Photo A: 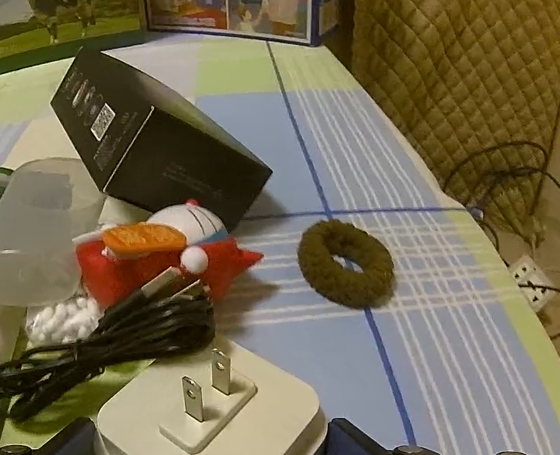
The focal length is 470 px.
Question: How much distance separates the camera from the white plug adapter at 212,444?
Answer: Close to 10.9 centimeters.

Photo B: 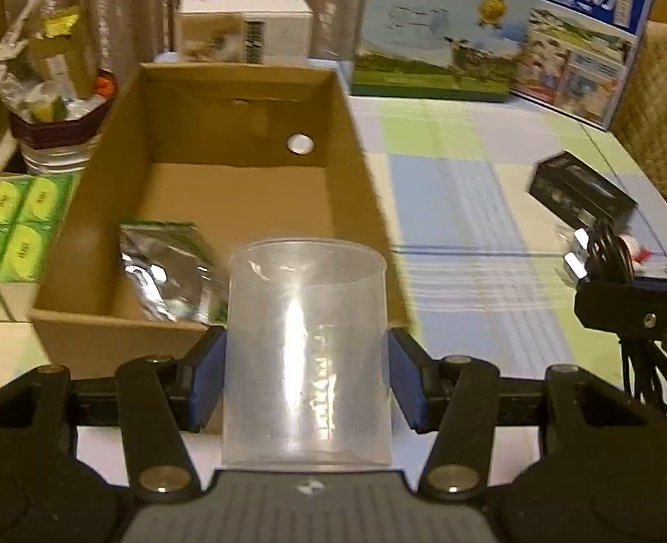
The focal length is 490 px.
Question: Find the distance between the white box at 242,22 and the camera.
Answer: Close to 58.4 centimeters.

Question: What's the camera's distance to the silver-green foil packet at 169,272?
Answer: Roughly 38.7 centimeters.

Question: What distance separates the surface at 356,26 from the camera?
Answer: The surface at 356,26 sits about 64.7 centimeters away.

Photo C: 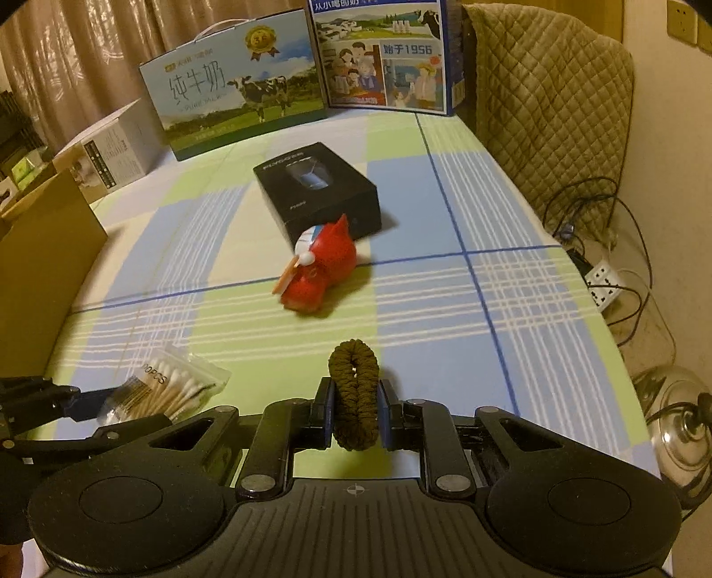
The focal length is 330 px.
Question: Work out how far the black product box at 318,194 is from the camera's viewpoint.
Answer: It's roughly 25.4 centimeters from the lens.

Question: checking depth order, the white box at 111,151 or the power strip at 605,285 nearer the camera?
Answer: The white box is in front.

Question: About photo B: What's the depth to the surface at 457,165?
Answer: Approximately 61.6 centimeters.

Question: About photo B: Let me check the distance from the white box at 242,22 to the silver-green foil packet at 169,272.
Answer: Best guess: 38.5 centimeters.

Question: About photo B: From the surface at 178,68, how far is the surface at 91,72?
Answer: Just about 78.7 centimeters.

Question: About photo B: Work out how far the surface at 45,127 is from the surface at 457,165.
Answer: 92.2 centimeters

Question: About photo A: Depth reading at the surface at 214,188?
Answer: About 22.3 centimeters.

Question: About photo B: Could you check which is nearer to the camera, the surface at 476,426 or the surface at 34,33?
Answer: That's the surface at 476,426.

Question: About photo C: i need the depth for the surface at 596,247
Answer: Close to 66.0 centimeters.

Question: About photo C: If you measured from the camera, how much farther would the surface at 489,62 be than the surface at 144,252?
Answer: 9.3 centimeters farther.

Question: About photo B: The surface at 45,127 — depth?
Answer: It's roughly 96.6 centimeters from the lens.

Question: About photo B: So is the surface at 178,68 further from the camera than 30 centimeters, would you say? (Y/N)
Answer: Y

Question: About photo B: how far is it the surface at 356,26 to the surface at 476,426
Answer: About 68.2 centimeters, straight-line.

